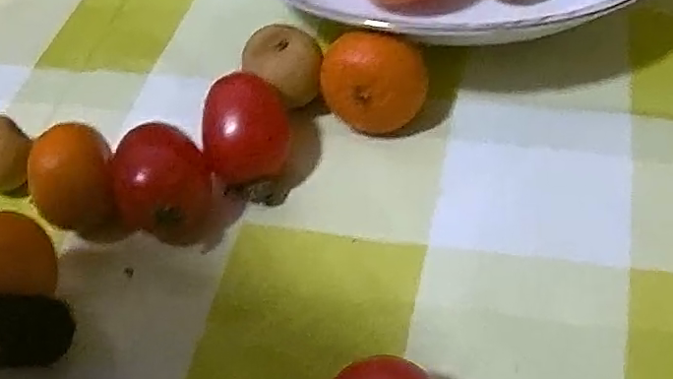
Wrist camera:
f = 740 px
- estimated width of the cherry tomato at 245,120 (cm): 2.7
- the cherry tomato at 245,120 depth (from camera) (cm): 21.2
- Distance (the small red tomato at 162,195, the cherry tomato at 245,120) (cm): 3.3
